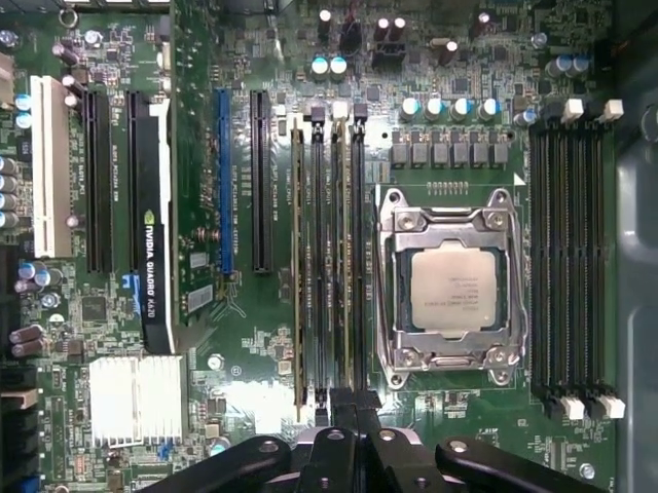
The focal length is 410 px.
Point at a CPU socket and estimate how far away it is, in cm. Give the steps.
Pixel: (451, 289)
Edge pixels: (448, 207), (453, 369)
Apparent span = sqrt((453 - 448)^2 + (369 - 207)^2) = 162 px
Real span ≈ 8.3 cm
Distance = focal length * real span / apparent span = 410 * 8.3 / 162 = 21.0 cm
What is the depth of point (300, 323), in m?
0.203
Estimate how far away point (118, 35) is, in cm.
20.5
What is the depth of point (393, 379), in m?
0.211
